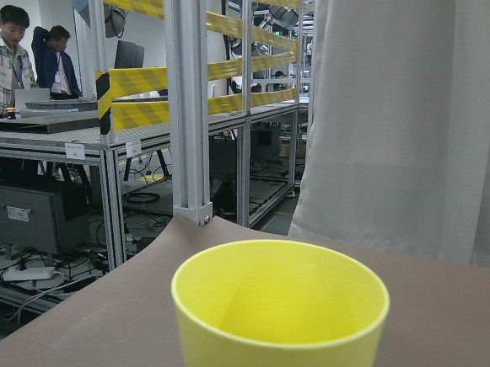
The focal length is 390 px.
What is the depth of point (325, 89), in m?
0.879
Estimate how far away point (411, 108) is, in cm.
85.8
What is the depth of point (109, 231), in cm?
132.2
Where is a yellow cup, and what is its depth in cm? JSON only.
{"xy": [264, 353], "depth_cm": 11.5}
